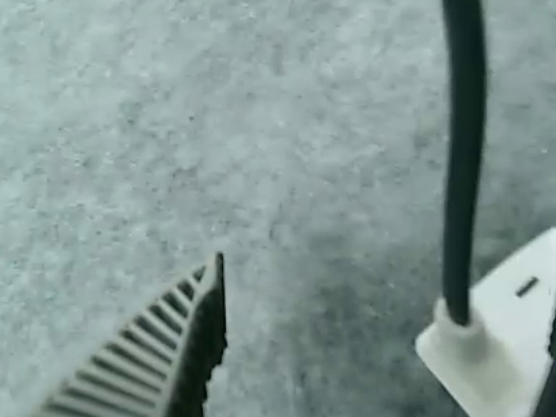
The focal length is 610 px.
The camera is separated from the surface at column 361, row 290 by 17.4 centimeters.
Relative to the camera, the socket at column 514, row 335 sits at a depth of 15.7 centimeters.
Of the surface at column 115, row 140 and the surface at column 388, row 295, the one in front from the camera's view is the surface at column 388, row 295.
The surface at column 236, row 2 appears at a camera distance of 21.0 centimeters.
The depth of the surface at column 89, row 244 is 20.1 centimeters.
